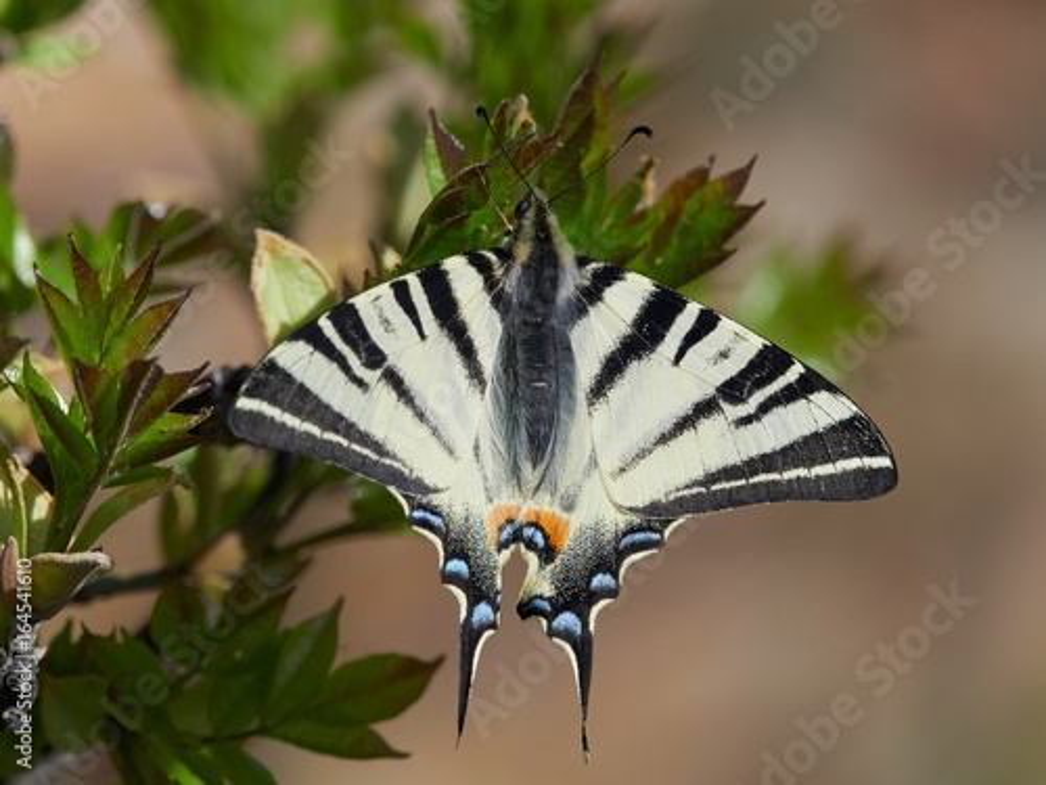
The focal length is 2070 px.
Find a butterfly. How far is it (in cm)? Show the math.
Pixel: (557, 423)
Edges: (243, 386), (890, 461)
Size in pixels = √((890 − 243)² + (461 − 386)²) = 651 px
Actual size ≈ 7.0 cm
Depth = focal length × actual size / size in pixels = 2070 × 7.0 / 651 = 22.3 cm
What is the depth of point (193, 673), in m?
0.20
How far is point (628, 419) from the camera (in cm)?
23.0
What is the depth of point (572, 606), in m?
0.22
